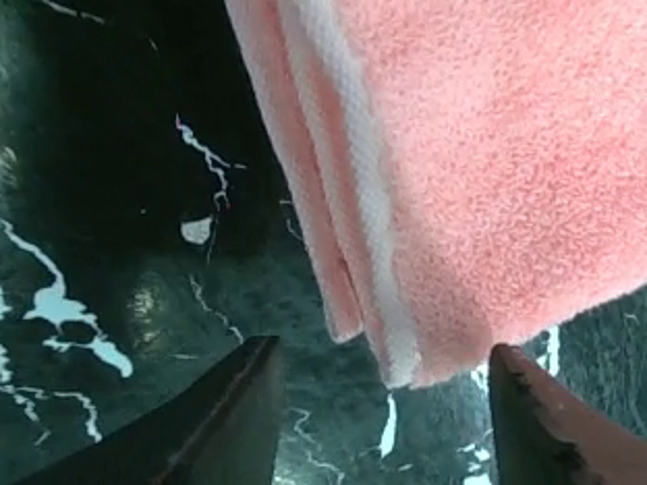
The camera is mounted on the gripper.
The camera is separated from the surface at (498, 233) by 14.8 cm.
Straight-line distance, the surface at (453, 104) to the surface at (142, 54): 5.5 cm.
The distance between the camera and the surface at (550, 40) comes out to 13.6 cm.
Measured from the camera, the surface at (266, 13) is 13.0 cm away.
The distance from the surface at (44, 299) to the surface at (146, 1) is 6.1 cm.
The range from the camera to the surface at (142, 54) is 14.4 cm.
The distance from the camera to the surface at (44, 299) is 16.1 cm.
The photo places the surface at (146, 1) at a depth of 14.1 cm.
